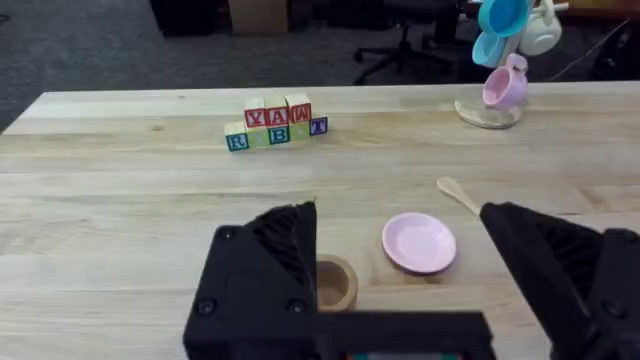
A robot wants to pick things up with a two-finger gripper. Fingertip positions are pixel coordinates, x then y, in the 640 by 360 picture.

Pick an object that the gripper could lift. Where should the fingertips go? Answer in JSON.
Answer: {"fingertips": [[377, 233], [458, 259]]}

